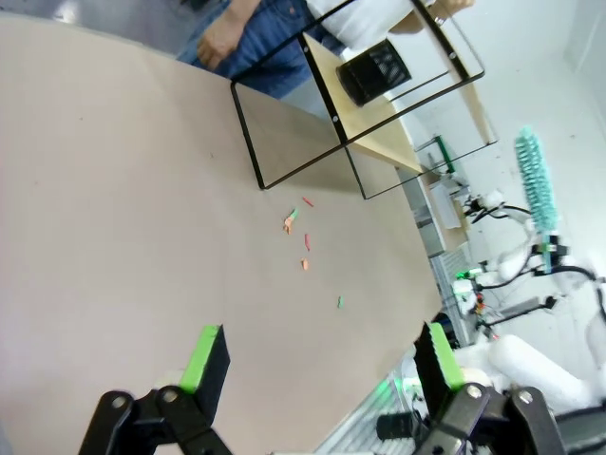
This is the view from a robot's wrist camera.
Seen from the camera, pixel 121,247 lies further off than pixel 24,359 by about 0.126m.
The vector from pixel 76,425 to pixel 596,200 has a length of 3.693m.
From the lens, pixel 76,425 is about 0.207m away.
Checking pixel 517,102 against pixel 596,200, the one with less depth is pixel 596,200.
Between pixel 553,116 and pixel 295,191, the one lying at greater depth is pixel 553,116.
